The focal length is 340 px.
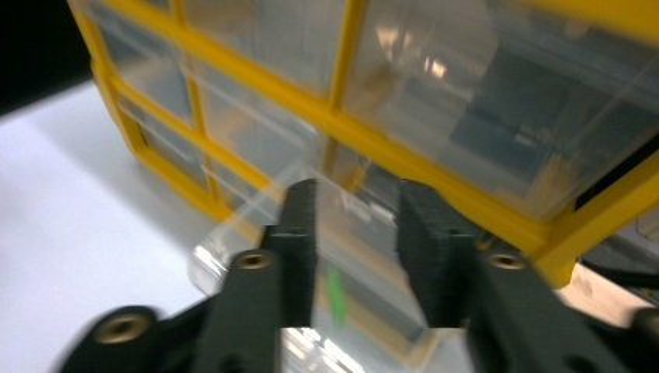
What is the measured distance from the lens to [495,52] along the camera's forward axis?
0.394ft

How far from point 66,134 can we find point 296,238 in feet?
1.575

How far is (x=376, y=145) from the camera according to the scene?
0.567 ft

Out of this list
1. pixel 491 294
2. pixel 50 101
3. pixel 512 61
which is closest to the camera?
pixel 491 294

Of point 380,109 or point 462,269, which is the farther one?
point 380,109

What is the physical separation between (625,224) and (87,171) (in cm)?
47.5

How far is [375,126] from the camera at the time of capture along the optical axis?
0.174 metres

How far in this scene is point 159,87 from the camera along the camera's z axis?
0.925ft

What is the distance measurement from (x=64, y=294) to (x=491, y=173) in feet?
1.201

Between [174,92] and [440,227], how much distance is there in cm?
25.6

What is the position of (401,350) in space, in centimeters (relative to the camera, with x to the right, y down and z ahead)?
(6.4, 14.4, 29.4)

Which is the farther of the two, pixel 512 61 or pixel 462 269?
pixel 512 61

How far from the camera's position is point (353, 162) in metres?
0.205

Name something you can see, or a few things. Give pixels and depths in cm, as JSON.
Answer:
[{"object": "open drawer", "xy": [233, 240], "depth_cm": 15.2}]

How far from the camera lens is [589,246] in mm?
129

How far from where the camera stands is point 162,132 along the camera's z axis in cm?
31.3

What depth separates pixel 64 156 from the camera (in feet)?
1.315

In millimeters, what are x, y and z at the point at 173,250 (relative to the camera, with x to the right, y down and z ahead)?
(-159, 67, 345)
